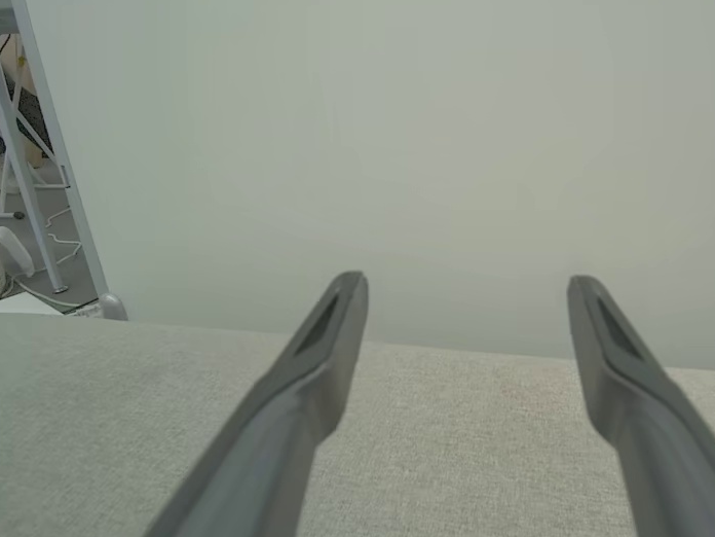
* **lens-to-spot at pixel (x=151, y=23) distance (cm):** 60.5
* **lens-to-spot at pixel (x=552, y=76) distance (cm):** 45.0
* **the spot at pixel (x=275, y=118) z distance from camera (cm):** 59.3
* **sensor-to-spot at pixel (x=44, y=193) distance (cm):** 223.3
